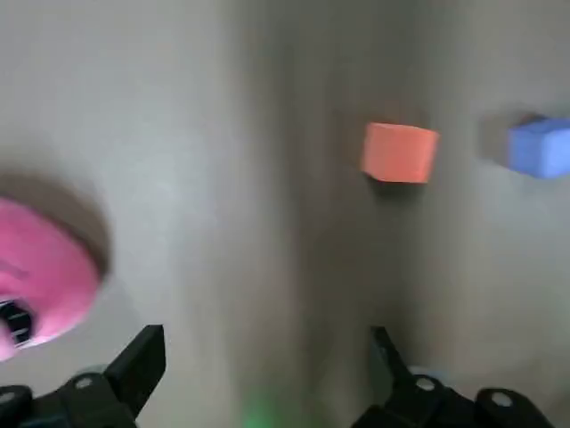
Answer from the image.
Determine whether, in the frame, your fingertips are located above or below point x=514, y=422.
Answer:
above
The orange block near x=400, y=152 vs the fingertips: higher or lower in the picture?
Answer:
higher
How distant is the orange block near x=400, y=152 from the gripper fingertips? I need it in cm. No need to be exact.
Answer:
32 centimeters
